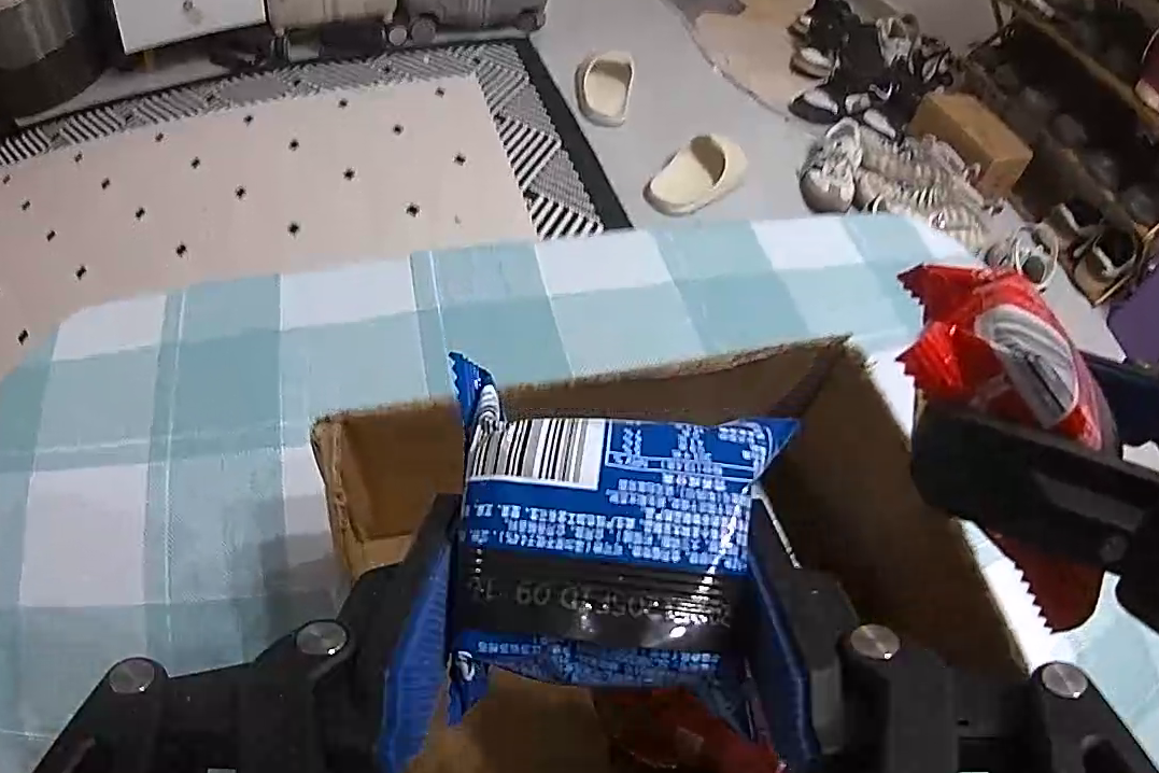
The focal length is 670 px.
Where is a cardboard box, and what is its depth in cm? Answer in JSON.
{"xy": [961, 122], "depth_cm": 152.0}
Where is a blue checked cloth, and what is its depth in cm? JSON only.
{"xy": [147, 510], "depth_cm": 28.2}
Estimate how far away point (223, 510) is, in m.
0.291
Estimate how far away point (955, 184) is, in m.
1.419
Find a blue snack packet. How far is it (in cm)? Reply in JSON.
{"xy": [603, 539], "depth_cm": 9.9}
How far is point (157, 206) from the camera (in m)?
1.107
